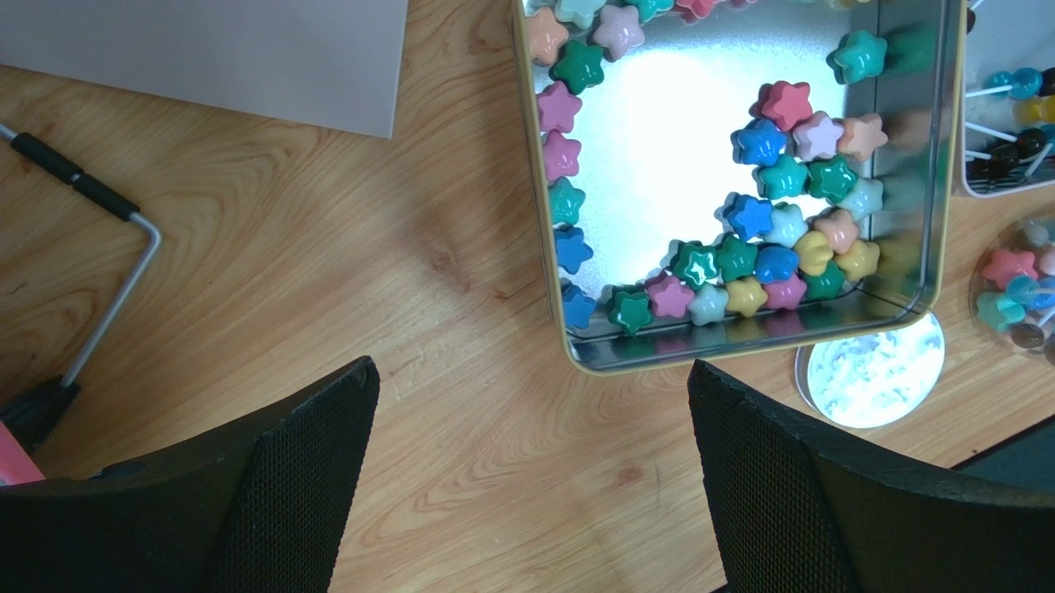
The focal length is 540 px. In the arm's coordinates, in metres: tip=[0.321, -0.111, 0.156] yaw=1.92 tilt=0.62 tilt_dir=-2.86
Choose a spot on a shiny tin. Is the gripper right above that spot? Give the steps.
Shiny tin: at (943, 148)
Spot straight below the gripper: (520, 267)
Gap right in the image ≈ 0.192 m
Gap up in the image ≈ 0.065 m
Image right, in the arm's axes = (cos(yaw), sin(yaw)) = (cos(1.92), sin(1.92)) = (-0.342, 0.940)
Image up, in the arm's axes = (-sin(yaw), cos(yaw)) = (-0.940, -0.342)
Move = gap right × image right + gap up × image up = 0.192 × (-0.342, 0.940) + 0.065 × (-0.940, -0.342) = (-0.127, 0.158) m
New position = tip + move = (0.321, -0.111) + (-0.127, 0.158) = (0.194, 0.047) m
Length of the move = √((-0.127)² + 0.158²) = 0.203 m
Lined up (within 0.02 m)? 0.203 ≥ 0.02, so no
